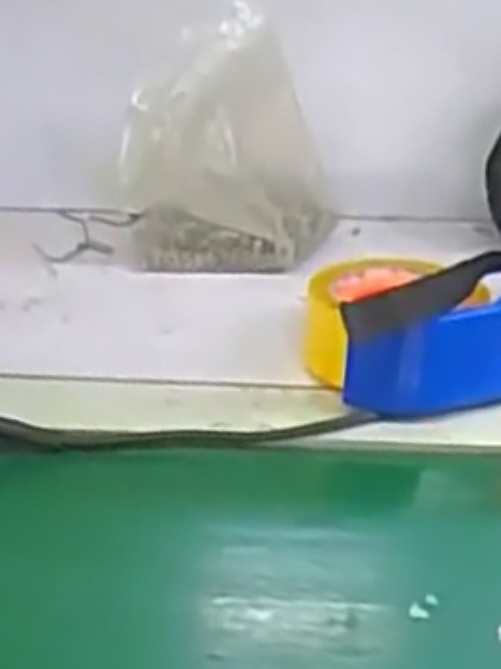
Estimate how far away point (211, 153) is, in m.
0.777
